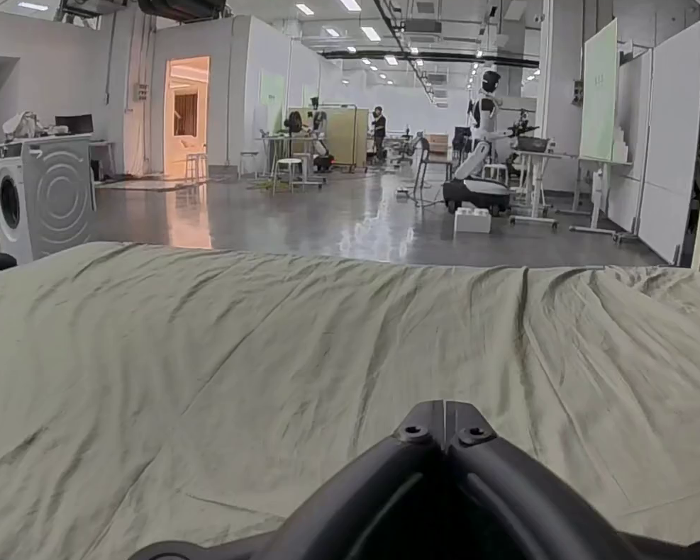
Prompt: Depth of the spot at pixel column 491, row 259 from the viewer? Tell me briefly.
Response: From the lens, the spot at pixel column 491, row 259 is about 273.4 cm away.

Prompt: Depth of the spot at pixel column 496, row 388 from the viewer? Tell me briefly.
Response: From the lens, the spot at pixel column 496, row 388 is about 50.2 cm away.

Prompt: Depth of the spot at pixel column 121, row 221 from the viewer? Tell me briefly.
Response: From the lens, the spot at pixel column 121, row 221 is about 418.1 cm away.

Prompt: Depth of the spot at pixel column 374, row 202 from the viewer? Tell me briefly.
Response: From the lens, the spot at pixel column 374, row 202 is about 493.7 cm away.

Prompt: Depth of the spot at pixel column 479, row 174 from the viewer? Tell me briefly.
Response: From the lens, the spot at pixel column 479, row 174 is about 412.9 cm away.

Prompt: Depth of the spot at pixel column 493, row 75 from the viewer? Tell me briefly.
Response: From the lens, the spot at pixel column 493, row 75 is about 359.6 cm away.

